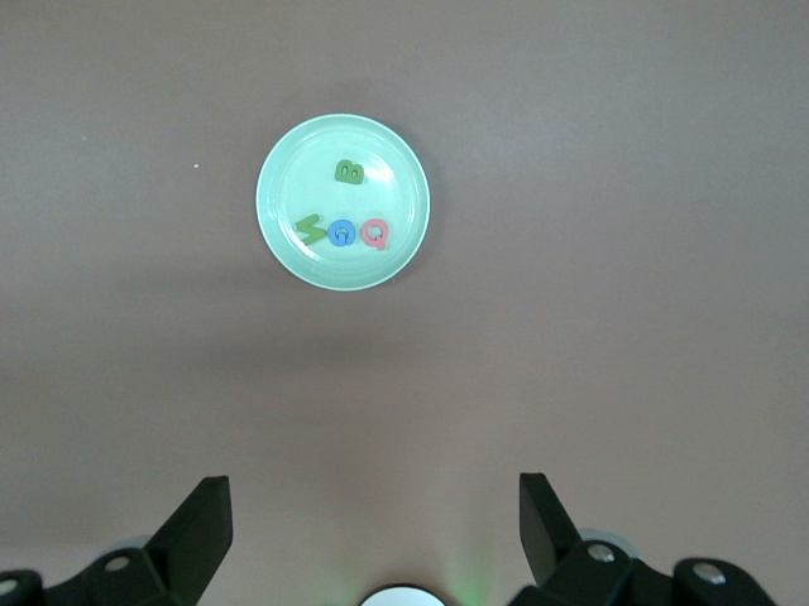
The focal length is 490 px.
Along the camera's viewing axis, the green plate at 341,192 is 577 mm out.
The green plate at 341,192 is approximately 198 mm in width.
